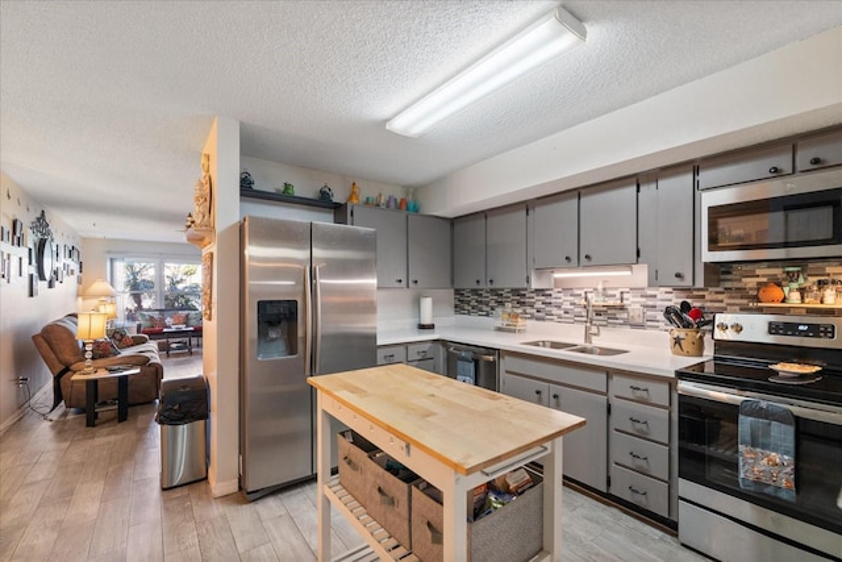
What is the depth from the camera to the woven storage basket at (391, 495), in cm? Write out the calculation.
Edge pixels: (374, 453), (409, 550)
Physical size across the line of sight ≈ 38.7 cm
Apparent size = √((409 - 374)² + (550 - 453)²) = 103 px
Focal length ≈ 390 px
Distance = focal length × physical size / apparent size = 390 × 38.7 / 103 = 146.5 cm
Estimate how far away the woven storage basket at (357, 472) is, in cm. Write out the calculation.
Edge pixels: (346, 430), (363, 505)
Physical size across the line of sight ≈ 33.8 cm
Apparent size = √((363 - 346)² + (505 - 430)²) = 77 px
Distance = focal length × physical size / apparent size = 390 × 33.8 / 77 = 171.2 cm
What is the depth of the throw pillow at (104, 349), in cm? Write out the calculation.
Edge pixels: (92, 351), (119, 352)
Physical size across the line of sight ≈ 31.4 cm
Apparent size = √((119 - 92)² + (352 - 351)²) = 27 px
Distance = focal length × physical size / apparent size = 390 × 31.4 / 27 = 453.6 cm
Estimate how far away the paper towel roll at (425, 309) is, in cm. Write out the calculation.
Edge pixels: (425, 296), (426, 325)
Physical size across the line of sight ≈ 30.1 cm
Apparent size = √((426 - 425)² + (325 - 296)²) = 29 px
Distance = focal length × physical size / apparent size = 390 × 30.1 / 29 = 404.8 cm
